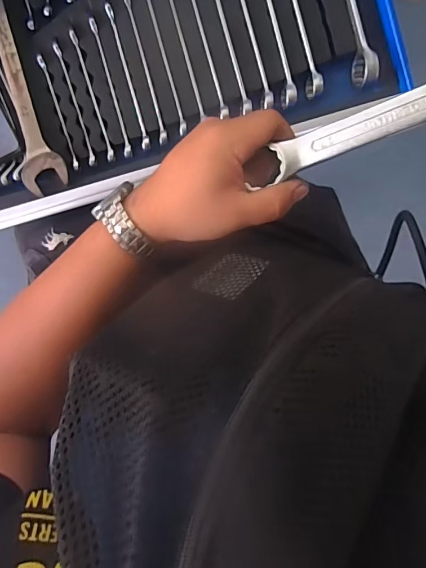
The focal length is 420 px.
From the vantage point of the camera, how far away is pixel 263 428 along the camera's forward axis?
173 mm

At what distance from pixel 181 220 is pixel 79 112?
288 mm

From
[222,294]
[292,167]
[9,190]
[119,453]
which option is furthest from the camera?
[9,190]

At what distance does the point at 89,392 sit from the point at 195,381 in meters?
0.049

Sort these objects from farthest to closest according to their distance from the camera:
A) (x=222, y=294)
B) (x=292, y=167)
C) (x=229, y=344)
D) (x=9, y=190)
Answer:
(x=9, y=190), (x=292, y=167), (x=222, y=294), (x=229, y=344)

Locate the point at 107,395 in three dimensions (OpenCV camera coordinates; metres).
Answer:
(-0.048, 0.048, 0.196)

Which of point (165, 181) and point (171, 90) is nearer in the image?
point (165, 181)

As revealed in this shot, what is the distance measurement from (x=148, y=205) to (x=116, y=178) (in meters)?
0.225

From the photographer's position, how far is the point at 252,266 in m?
0.279

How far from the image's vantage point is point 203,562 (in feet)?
0.512

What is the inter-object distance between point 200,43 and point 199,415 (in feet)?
1.470

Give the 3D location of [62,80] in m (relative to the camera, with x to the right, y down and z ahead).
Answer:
(-0.185, -0.252, 0.468)

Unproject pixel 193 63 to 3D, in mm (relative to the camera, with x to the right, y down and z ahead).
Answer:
(-23, -269, 478)

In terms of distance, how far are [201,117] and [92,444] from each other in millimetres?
413

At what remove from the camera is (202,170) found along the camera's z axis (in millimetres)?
278

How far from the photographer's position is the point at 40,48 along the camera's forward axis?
452 millimetres

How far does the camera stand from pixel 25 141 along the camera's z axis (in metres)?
0.473

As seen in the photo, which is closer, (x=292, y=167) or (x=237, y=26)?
(x=292, y=167)

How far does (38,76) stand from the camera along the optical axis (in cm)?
45.9

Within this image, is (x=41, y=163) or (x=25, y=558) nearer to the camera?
(x=25, y=558)

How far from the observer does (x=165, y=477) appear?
0.177 meters

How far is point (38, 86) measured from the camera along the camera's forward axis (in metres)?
0.461

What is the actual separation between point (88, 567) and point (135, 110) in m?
0.450
